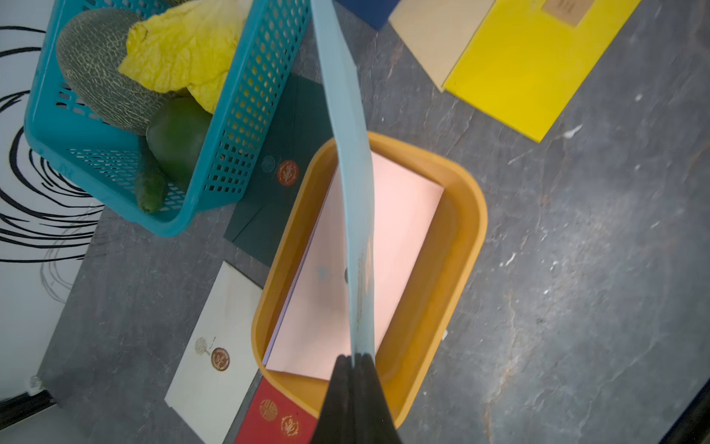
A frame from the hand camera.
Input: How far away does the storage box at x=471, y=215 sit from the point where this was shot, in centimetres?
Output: Approximately 21.8 cm.
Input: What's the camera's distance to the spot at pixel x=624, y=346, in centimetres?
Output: Looks like 22.4 cm.
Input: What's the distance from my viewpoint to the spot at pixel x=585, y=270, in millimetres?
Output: Approximately 232 mm.
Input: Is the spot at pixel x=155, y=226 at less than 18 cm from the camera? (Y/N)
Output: N.
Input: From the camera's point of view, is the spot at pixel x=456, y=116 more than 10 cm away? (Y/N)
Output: Y.
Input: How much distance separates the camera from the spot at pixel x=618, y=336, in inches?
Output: I'd say 8.9 in.
